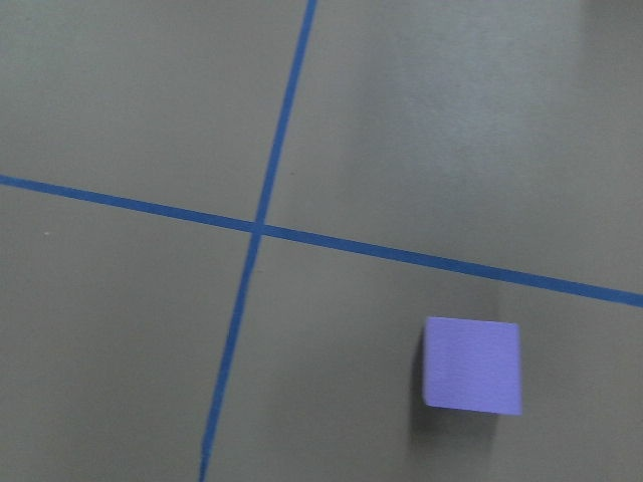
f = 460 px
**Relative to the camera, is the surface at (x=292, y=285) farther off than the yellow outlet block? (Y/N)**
yellow outlet block not visible

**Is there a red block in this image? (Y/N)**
N

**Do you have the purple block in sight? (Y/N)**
Y

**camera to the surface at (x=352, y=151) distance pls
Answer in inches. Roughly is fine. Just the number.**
17

